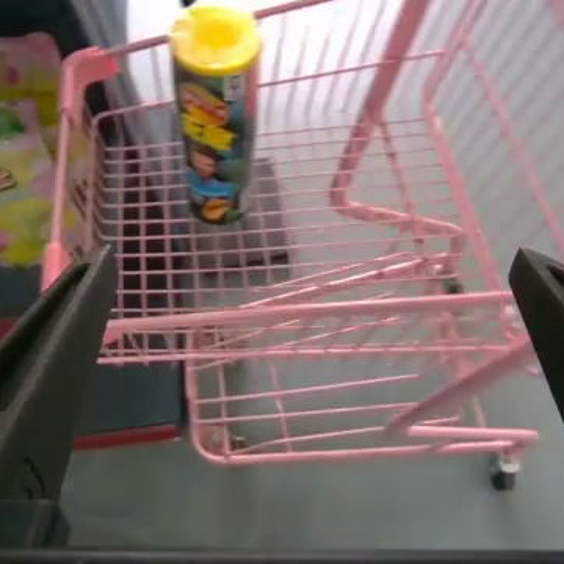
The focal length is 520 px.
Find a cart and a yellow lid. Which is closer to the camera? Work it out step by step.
Cart: pixel (348, 378), depth ≈ 103.9 cm
Yellow lid: pixel (213, 33), depth ≈ 38.1 cm
Comparison: 38.1 < 103.9
Closer to the camera: yellow lid
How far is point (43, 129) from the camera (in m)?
0.545
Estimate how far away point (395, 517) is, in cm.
94.8
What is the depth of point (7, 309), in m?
0.620
